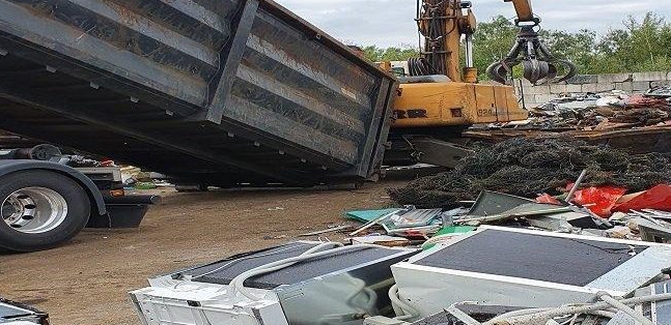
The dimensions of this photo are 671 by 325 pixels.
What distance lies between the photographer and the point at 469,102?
10.4 m

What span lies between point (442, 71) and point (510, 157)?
2835 mm

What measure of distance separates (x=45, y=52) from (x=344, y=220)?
3.07m

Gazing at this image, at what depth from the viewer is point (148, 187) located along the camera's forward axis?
1336cm

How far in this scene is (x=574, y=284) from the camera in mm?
2994

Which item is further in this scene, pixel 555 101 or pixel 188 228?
pixel 555 101

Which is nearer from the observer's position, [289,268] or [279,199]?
[289,268]

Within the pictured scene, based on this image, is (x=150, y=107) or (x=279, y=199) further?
(x=279, y=199)

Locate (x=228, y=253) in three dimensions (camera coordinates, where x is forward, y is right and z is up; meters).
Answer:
(6.73, -0.80, -0.68)

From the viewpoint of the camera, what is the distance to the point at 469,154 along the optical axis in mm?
9869

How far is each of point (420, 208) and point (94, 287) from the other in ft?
11.0

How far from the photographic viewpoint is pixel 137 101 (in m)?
7.58

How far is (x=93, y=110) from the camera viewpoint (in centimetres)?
819

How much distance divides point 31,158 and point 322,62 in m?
2.93

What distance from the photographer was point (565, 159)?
27.8 feet

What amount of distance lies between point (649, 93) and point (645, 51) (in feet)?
58.7

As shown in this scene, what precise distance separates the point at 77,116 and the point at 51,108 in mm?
277

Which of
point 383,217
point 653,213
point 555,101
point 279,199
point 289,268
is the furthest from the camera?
point 555,101

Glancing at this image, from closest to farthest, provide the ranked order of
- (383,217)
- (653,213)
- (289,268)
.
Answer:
(289,268), (653,213), (383,217)

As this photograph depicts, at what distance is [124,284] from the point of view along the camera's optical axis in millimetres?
5790

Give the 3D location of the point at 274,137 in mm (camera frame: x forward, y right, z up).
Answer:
(8866, -605, 251)

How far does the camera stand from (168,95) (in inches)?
295

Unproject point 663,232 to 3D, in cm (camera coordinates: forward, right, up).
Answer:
(441, 162, -35)
